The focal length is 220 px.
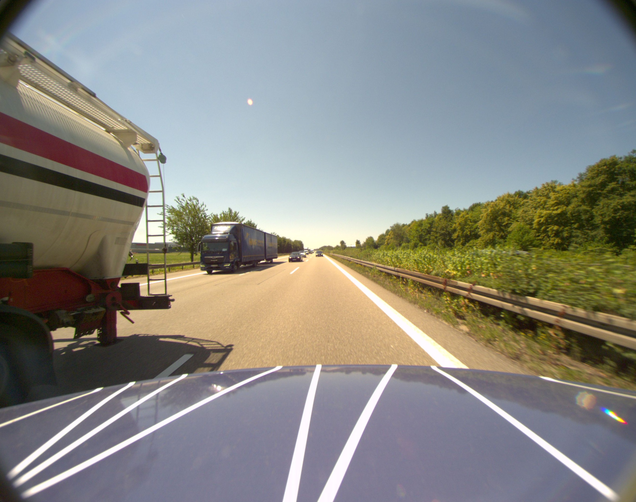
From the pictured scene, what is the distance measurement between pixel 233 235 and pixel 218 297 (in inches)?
416

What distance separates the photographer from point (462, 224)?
5888 centimetres

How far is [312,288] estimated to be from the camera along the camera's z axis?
9.70 metres

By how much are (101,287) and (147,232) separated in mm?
1193

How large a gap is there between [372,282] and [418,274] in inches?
145

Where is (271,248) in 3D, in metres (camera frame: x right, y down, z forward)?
(-6.42, -0.61, 30.08)

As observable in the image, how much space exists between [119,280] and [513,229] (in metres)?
54.1

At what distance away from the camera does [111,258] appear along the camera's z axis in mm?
3284

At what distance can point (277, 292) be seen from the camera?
9.00 metres

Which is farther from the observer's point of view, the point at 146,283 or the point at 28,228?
the point at 146,283

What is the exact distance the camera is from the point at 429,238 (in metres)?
73.9

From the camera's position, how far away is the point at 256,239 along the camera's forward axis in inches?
905

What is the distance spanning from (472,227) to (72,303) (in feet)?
243

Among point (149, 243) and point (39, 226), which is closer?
point (39, 226)

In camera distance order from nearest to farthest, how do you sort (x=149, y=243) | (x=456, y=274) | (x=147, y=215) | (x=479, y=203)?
(x=147, y=215) < (x=149, y=243) < (x=456, y=274) < (x=479, y=203)

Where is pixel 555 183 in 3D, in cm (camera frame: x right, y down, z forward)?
(4372, -1299, 4127)

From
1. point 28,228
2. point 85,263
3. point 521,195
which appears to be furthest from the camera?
point 521,195

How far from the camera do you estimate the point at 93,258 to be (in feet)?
10.1

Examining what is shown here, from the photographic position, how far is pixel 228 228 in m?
18.1

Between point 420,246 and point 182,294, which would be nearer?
point 182,294

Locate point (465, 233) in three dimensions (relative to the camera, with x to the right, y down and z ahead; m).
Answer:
(37.62, -5.22, 57.29)

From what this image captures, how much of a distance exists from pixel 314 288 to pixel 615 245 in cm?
4424

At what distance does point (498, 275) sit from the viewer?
459cm
